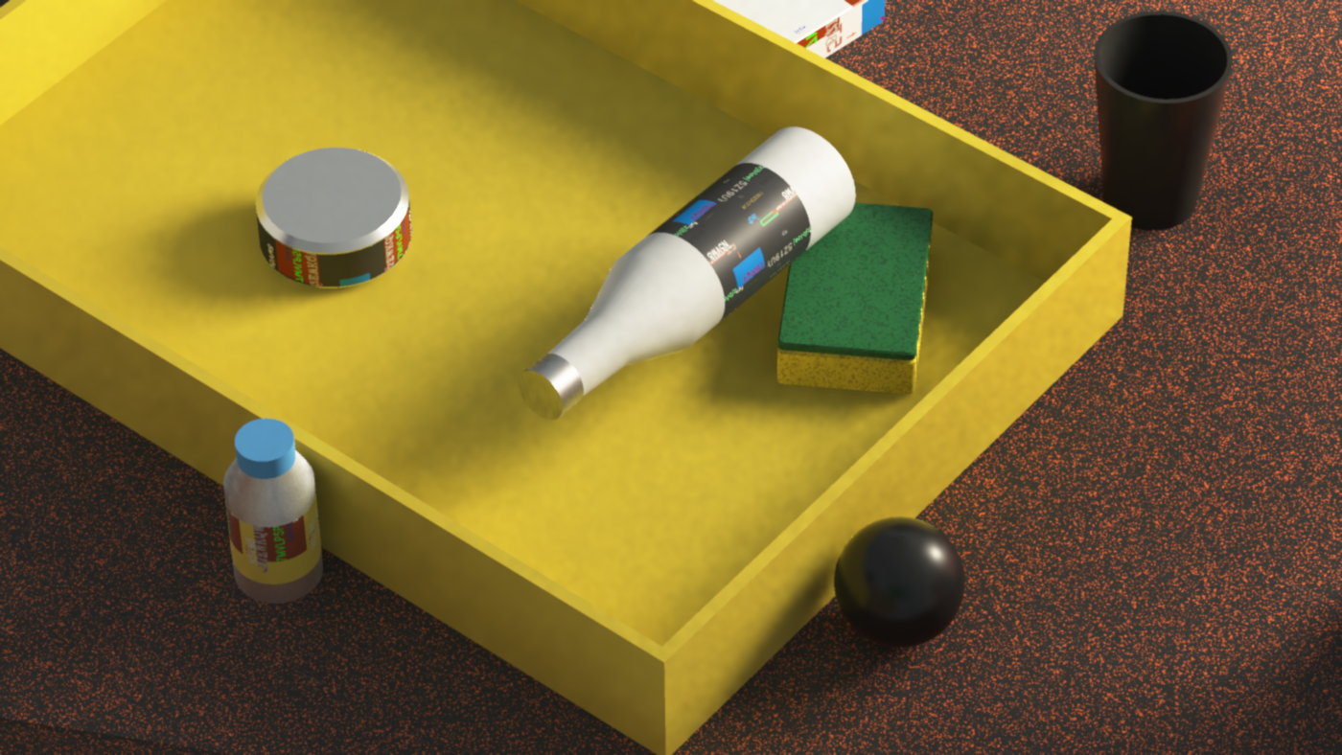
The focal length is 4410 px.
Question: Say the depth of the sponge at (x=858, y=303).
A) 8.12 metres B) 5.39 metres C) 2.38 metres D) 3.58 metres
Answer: C)

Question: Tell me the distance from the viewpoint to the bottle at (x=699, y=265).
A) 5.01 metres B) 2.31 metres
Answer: B)

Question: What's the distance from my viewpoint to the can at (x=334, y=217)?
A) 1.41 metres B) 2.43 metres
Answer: B)

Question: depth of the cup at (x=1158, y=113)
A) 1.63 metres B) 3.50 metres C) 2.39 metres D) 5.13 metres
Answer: C)

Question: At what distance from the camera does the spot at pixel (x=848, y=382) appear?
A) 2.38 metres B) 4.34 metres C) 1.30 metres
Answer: A)

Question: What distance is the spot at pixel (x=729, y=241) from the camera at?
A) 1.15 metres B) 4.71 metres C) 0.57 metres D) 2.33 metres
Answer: D)

